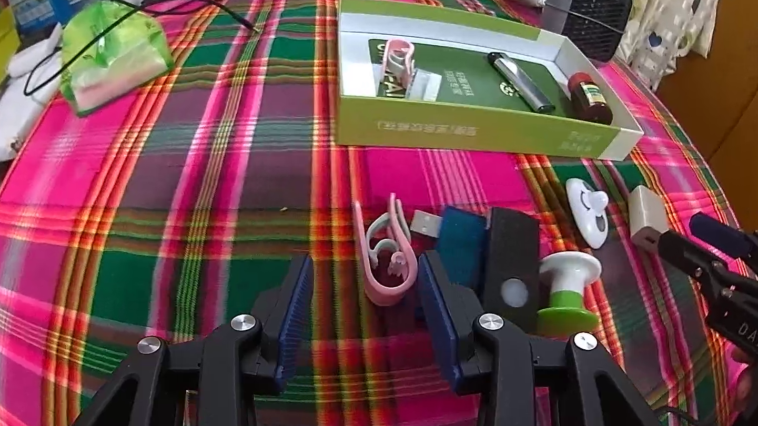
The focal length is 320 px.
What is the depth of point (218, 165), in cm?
16.7
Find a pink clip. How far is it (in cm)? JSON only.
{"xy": [403, 261], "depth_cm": 13.0}
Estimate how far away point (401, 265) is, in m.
0.13
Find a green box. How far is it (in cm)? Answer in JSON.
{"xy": [368, 119], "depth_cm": 16.8}
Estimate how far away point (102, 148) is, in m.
0.17
